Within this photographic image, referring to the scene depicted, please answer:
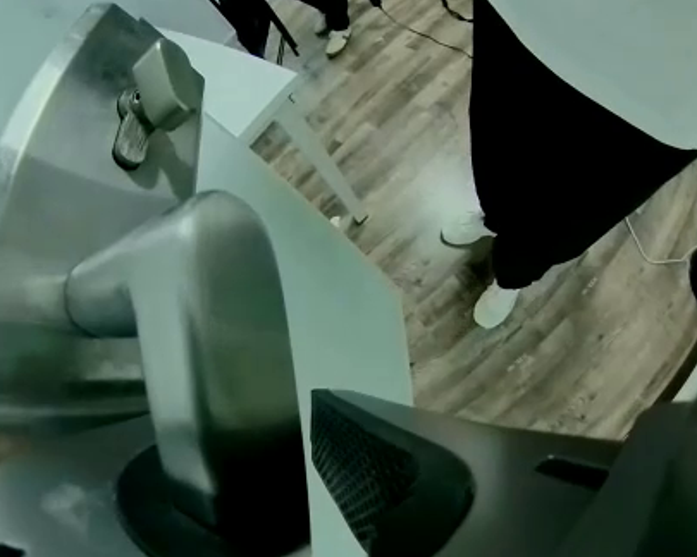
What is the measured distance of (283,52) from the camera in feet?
4.830

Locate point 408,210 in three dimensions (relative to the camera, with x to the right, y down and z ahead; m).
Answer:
(0.253, -0.276, 1.073)

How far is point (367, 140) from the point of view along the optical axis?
1.177 meters

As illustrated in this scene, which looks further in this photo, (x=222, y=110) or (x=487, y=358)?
(x=487, y=358)

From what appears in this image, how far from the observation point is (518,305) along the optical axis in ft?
2.926

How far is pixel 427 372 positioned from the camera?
961 millimetres

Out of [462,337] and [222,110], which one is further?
[462,337]

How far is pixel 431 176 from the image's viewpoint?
41.73 inches

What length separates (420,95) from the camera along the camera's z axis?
111.7cm

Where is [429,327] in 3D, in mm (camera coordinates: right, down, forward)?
(304, 182, 986)

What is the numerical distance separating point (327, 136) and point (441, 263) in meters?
0.851

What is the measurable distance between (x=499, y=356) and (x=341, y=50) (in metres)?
1.790

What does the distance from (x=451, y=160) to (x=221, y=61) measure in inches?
36.70

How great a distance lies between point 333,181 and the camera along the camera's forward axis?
792mm

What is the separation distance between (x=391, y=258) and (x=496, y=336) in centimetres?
48.3

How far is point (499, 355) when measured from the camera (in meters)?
0.890

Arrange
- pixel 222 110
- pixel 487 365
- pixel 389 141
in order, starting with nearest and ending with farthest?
pixel 222 110, pixel 487 365, pixel 389 141
